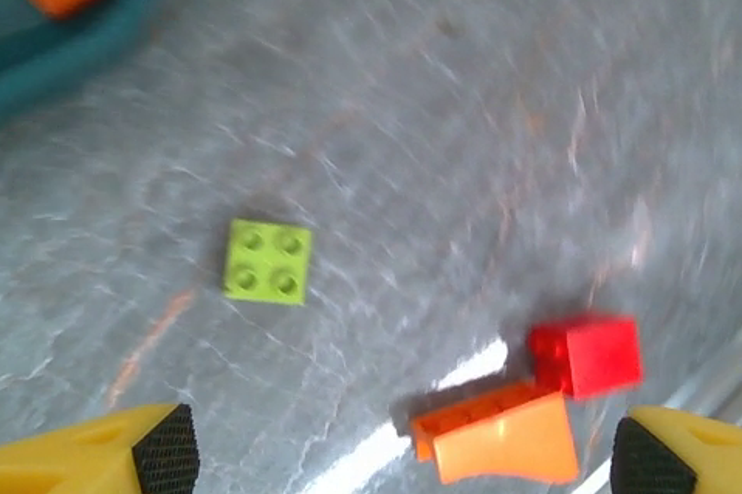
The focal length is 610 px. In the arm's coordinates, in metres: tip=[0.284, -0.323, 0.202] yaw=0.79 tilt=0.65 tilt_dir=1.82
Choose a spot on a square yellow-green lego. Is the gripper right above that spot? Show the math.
Square yellow-green lego: pixel (268, 262)
Spot straight below the gripper: (255, 328)
Offset right in the picture: about 0.003 m
Offset up in the picture: about 0.028 m
Picture right, in the arm's axes = (cos(yaw), sin(yaw)) = (cos(0.79), sin(0.79)) = (0.704, 0.710)
Picture up, in the arm's axes = (-sin(yaw), cos(yaw)) = (-0.710, 0.704)
Move = offset right * picture right + offset up * picture up = 0.003 * (0.704, 0.710) + 0.028 * (-0.710, 0.704) = (-0.018, 0.022) m
New position = tip + move = (0.284, -0.323) + (-0.018, 0.022) = (0.266, -0.301) m
Length of the move = sqrt((-0.018)^2 + 0.022^2) = 0.028 m
Lined up (within 0.02 m)? 0.028 >= 0.02, so no
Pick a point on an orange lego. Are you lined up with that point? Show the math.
Orange lego: pixel (498, 435)
Spot straight below the gripper: (255, 328)
Offset right in the picture: about 0.099 m
Offset up in the picture: about -0.049 m
Picture right, in the arm's axes = (cos(yaw), sin(yaw)) = (cos(0.79), sin(0.79)) = (0.704, 0.710)
Picture up, in the arm's axes = (-sin(yaw), cos(yaw)) = (-0.710, 0.704)
Move = offset right * picture right + offset up * picture up = 0.099 * (0.704, 0.710) + (-0.049) * (-0.710, 0.704) = (0.104, 0.036) m
New position = tip + move = (0.284, -0.323) + (0.104, 0.036) = (0.388, -0.287) m
Length of the move = sqrt(0.104^2 + 0.036^2) = 0.110 m
Lined up (within 0.02 m)? 0.110 >= 0.02, so no
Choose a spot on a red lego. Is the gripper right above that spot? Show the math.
Red lego: pixel (586, 353)
Spot straight below the gripper: (255, 328)
Offset right in the picture: about 0.143 m
Offset up in the picture: about -0.016 m
Picture right, in the arm's axes = (cos(yaw), sin(yaw)) = (cos(0.79), sin(0.79)) = (0.704, 0.710)
Picture up, in the arm's axes = (-sin(yaw), cos(yaw)) = (-0.710, 0.704)
Move = offset right * picture right + offset up * picture up = 0.143 * (0.704, 0.710) + (-0.016) * (-0.710, 0.704) = (0.112, 0.090) m
New position = tip + move = (0.284, -0.323) + (0.112, 0.090) = (0.396, -0.233) m
Length of the move = sqrt(0.112^2 + 0.090^2) = 0.144 m
Lined up (within 0.02 m)? 0.144 >= 0.02, so no
